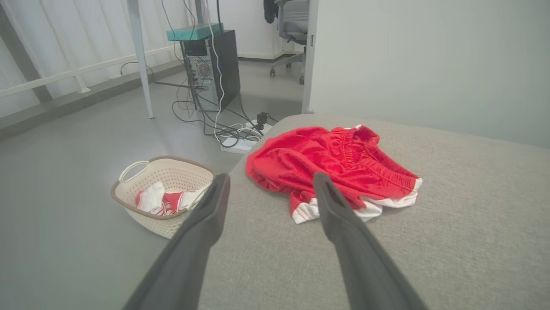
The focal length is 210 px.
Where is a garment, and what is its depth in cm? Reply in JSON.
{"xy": [338, 152], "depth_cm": 34.5}
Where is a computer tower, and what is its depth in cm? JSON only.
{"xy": [201, 63], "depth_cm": 129.8}
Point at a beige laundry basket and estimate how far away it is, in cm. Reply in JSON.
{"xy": [184, 175], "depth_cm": 79.0}
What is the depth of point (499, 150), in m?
0.36
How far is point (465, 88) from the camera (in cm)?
61.7
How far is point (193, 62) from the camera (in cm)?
131.2
